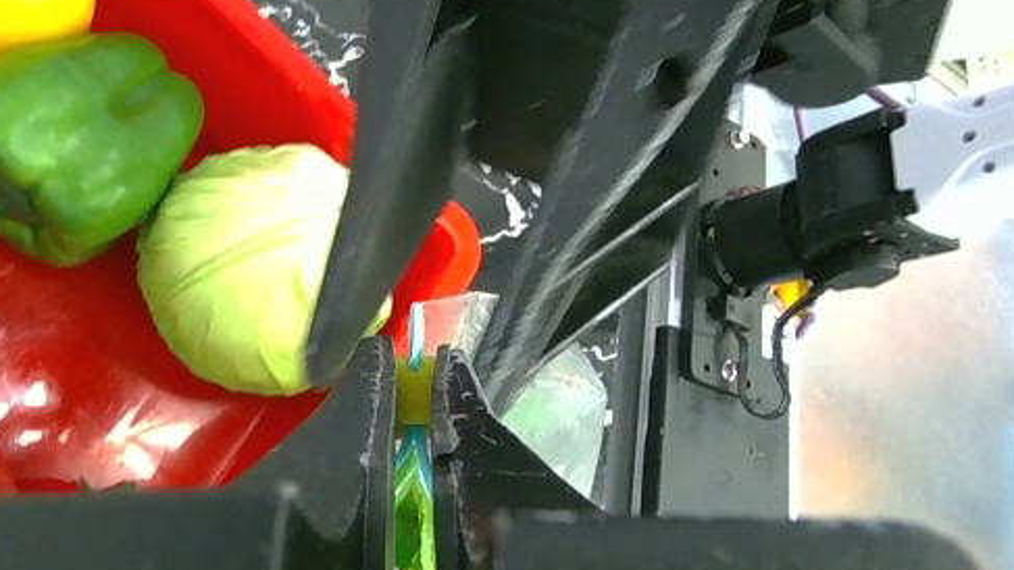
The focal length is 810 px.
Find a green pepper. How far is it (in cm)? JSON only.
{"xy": [65, 138], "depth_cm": 27.1}
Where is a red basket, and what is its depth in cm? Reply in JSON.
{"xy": [57, 356], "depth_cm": 31.9}
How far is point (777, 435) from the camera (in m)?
0.545
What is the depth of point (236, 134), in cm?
34.6
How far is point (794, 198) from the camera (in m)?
0.489
